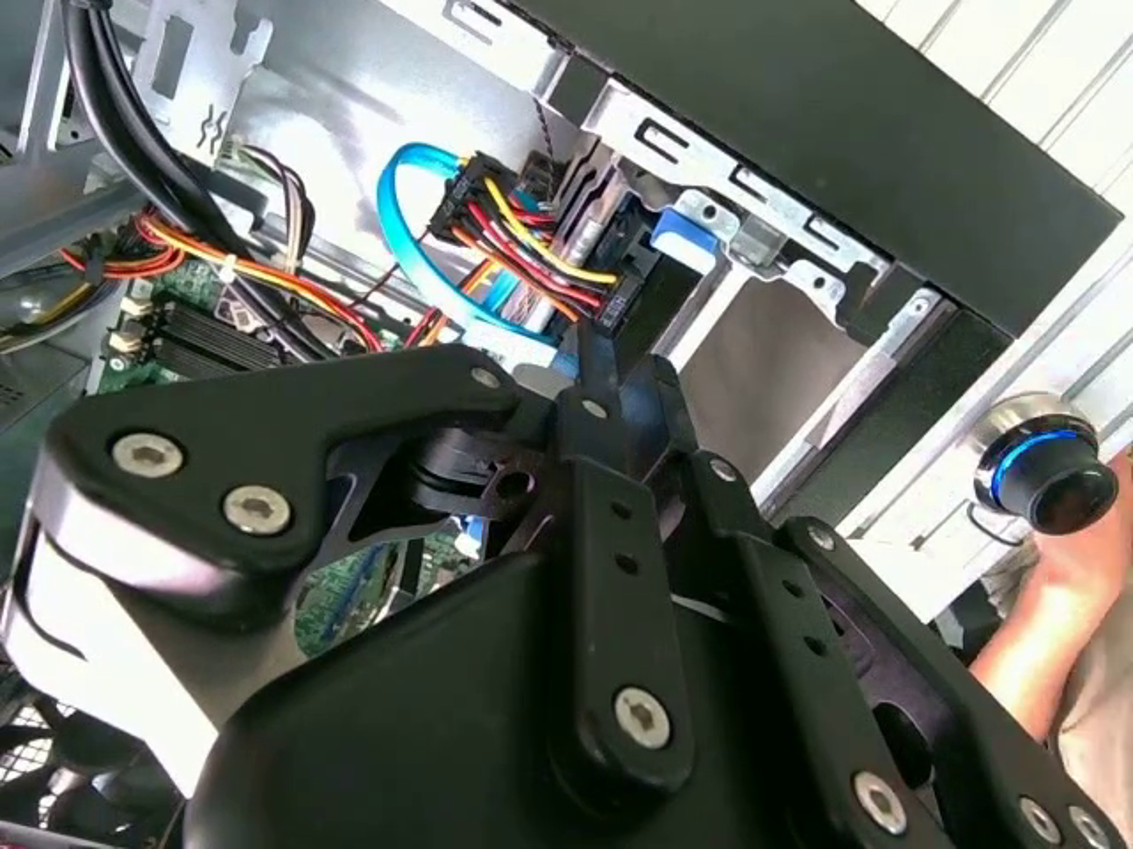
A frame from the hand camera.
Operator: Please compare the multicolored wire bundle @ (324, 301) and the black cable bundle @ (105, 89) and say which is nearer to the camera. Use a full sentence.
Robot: Looking at the multicolored wire bundle @ (324, 301) and the black cable bundle @ (105, 89), the camera sits closer to the black cable bundle.
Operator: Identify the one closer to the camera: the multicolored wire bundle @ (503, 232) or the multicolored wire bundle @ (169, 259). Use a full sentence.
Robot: Checking the multicolored wire bundle @ (503, 232) against the multicolored wire bundle @ (169, 259), the one with less depth is the multicolored wire bundle @ (503, 232).
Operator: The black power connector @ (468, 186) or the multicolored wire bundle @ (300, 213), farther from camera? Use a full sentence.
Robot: Between the black power connector @ (468, 186) and the multicolored wire bundle @ (300, 213), the object deeper in the scene is the multicolored wire bundle.
